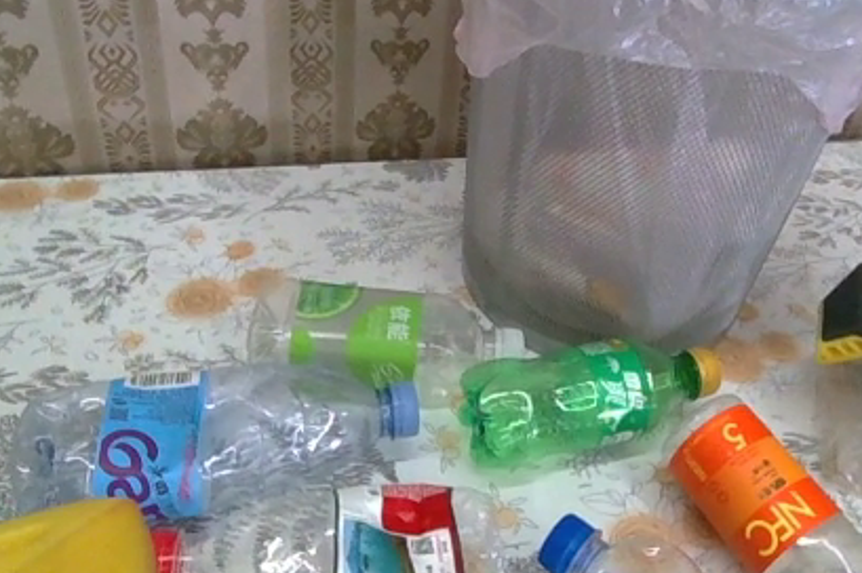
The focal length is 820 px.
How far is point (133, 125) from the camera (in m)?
0.630
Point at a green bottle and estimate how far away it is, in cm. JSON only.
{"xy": [580, 399], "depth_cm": 45.7}
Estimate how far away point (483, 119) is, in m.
0.483
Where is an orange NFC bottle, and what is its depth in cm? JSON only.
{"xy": [810, 561], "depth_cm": 40.0}
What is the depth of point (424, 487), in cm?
42.9
